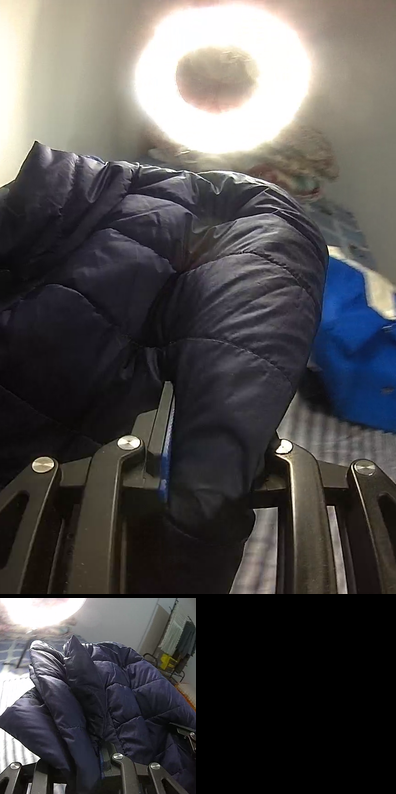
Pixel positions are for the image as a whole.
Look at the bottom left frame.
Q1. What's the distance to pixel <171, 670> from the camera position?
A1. It's roughly 221.6 centimetres from the lens.

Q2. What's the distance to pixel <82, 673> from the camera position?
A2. It's roughly 10.9 centimetres from the lens.

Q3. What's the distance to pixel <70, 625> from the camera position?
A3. It's roughly 89.3 centimetres from the lens.

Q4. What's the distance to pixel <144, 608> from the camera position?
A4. It's roughly 135.6 centimetres from the lens.

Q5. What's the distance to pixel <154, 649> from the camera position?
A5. It's roughly 194.3 centimetres from the lens.

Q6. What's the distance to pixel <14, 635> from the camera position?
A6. It's roughly 71.4 centimetres from the lens.

